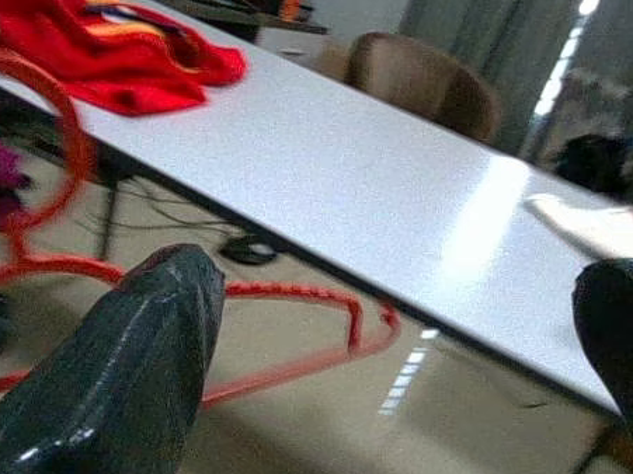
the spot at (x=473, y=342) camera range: 476 mm
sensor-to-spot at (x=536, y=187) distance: 980 mm
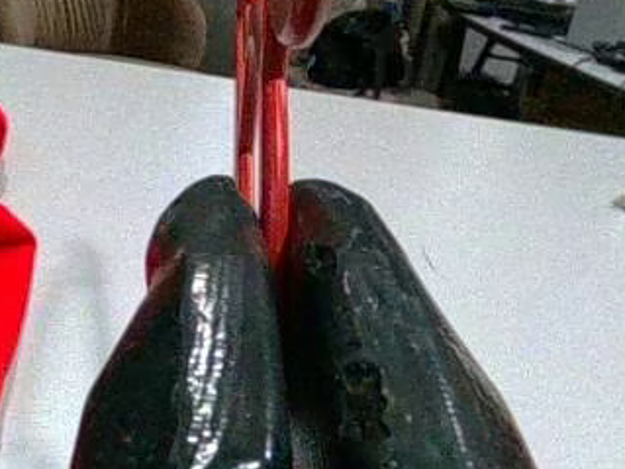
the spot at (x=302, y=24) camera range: 75 mm
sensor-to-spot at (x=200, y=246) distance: 75 mm
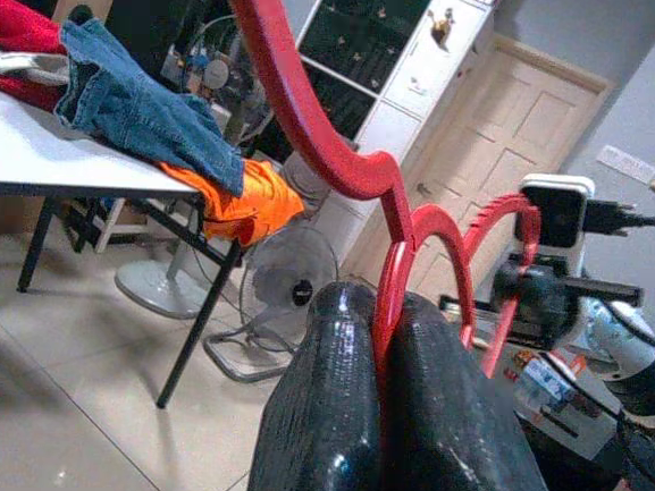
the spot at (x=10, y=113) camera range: 645 mm
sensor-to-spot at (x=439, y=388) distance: 63 mm
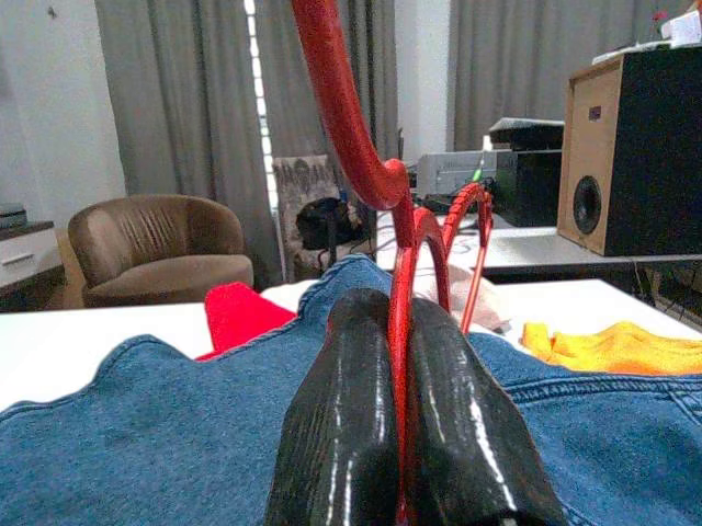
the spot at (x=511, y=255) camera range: 896 mm
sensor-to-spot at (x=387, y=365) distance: 70 mm
